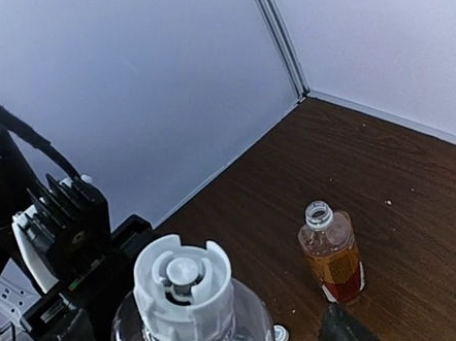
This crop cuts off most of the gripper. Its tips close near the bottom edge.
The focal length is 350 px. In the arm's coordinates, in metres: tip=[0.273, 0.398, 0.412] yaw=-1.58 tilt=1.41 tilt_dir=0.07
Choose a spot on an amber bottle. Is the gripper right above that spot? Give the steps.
Amber bottle: at (332, 259)
Where the gripper would land: (216, 338)
Offset right in the picture ≈ 0.034 m
Offset up in the picture ≈ 0.187 m
Picture right, in the arm's axes = (cos(yaw), sin(yaw)) = (cos(-1.58), sin(-1.58)) = (-0.009, -1.000)
Picture up, in the arm's axes = (-sin(yaw), cos(yaw)) = (1.000, -0.009)
Move = offset right × picture right + offset up × picture up = 0.034 × (-0.009, -1.000) + 0.187 × (1.000, -0.009) = (0.187, -0.036) m
Goal = tip + move = (0.273, 0.398) + (0.187, -0.036) = (0.460, 0.362) m
Length of the move = √(0.187² + (-0.036)²) = 0.190 m
Lined up (within 0.02 m)? 0.190 ≥ 0.02, so no
